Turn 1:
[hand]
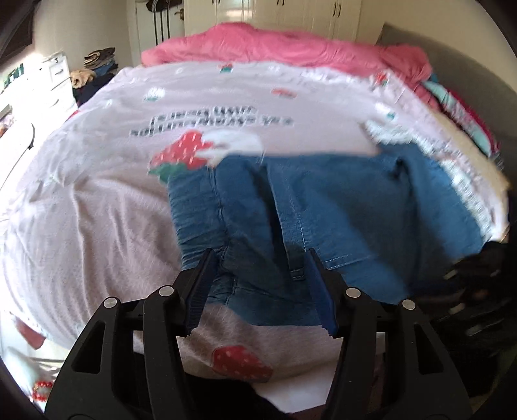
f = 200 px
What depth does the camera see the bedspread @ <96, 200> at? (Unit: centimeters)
Approximately 17.3cm
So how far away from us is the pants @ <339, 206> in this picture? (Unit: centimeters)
Approximately 15.1cm
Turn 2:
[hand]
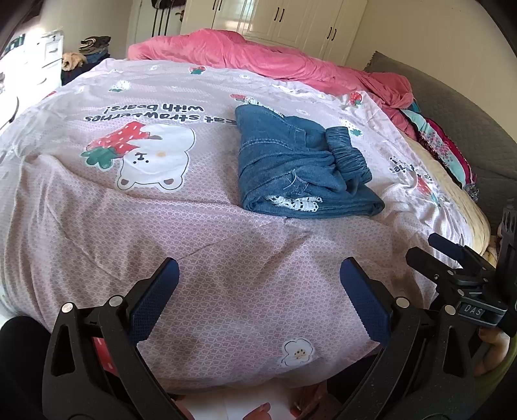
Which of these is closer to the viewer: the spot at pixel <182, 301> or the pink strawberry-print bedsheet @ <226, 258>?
The spot at pixel <182, 301>
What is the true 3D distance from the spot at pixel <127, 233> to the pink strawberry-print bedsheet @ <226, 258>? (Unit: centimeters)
Approximately 8.1cm
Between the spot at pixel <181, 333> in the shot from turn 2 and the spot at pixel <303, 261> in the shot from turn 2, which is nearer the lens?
The spot at pixel <181, 333> in the shot from turn 2
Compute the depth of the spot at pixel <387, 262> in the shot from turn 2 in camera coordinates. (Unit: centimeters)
Approximately 16.9cm
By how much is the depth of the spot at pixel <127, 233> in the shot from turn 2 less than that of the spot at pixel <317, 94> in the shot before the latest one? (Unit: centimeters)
29.7cm
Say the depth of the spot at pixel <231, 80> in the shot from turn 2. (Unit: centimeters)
Approximately 49.4cm
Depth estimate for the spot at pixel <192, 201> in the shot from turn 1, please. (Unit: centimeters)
Approximately 13.7cm
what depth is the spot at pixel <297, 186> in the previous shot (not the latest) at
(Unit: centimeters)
Approximately 15.1cm
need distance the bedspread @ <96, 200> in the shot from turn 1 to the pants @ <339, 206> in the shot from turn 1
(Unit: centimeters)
Approximately 25.1cm
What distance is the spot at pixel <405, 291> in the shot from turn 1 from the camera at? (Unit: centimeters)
Approximately 12.7cm
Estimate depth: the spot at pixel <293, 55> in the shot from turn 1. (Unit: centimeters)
Approximately 64.9cm
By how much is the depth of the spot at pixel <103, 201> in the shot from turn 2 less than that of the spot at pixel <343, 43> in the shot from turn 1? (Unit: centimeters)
55.2cm
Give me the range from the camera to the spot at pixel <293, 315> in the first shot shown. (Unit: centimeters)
Approximately 11.6cm
